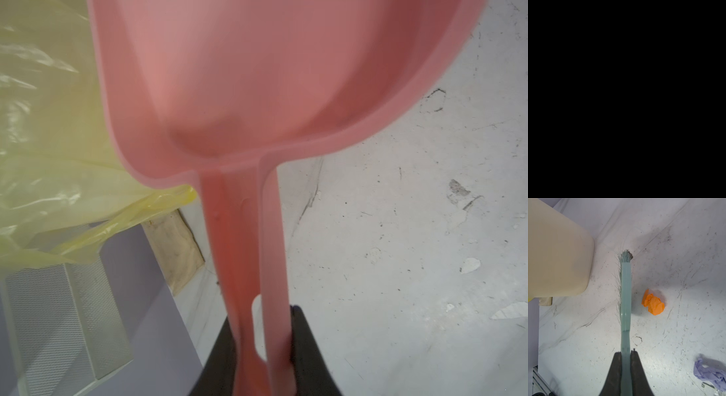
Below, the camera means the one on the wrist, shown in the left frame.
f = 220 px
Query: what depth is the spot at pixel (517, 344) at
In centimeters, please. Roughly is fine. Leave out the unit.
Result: 20
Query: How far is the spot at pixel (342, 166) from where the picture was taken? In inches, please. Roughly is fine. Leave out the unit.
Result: 11
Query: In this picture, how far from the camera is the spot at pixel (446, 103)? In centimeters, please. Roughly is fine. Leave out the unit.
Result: 22
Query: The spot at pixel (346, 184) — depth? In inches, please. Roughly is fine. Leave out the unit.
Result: 11
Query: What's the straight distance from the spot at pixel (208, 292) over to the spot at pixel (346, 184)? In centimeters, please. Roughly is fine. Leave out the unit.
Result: 32
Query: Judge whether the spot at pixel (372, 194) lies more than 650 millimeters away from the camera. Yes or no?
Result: No
